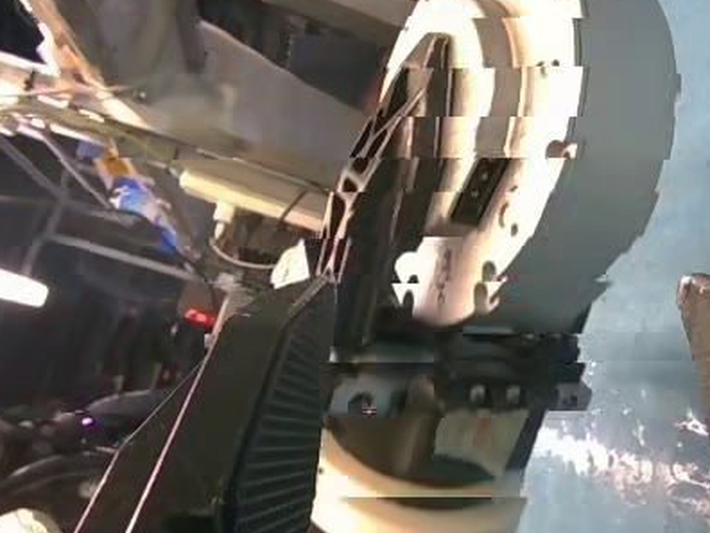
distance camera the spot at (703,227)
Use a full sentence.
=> The distance from the camera to the spot at (703,227) is 9.6 inches.
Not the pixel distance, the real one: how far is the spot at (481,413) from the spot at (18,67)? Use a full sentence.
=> In the real scene, the spot at (481,413) and the spot at (18,67) are separated by 30.3 inches, point to point.
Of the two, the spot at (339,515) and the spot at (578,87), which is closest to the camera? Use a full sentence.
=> Comparing how far the spot at (339,515) and the spot at (578,87) are from the camera, the nearer is the spot at (578,87).
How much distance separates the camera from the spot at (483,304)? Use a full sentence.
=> The spot at (483,304) appears at a camera distance of 5.4 inches.
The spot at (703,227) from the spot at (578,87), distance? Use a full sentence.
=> Going straight from the spot at (703,227) to the spot at (578,87) covers 6.2 inches.
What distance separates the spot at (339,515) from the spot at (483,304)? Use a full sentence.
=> Taking depth into account, the spot at (339,515) and the spot at (483,304) are 2.5 inches apart.
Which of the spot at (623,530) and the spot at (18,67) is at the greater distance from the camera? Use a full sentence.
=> Of the spot at (623,530) and the spot at (18,67), the more remote from the camera is the spot at (18,67).
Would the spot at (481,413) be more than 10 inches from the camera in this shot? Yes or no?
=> No.
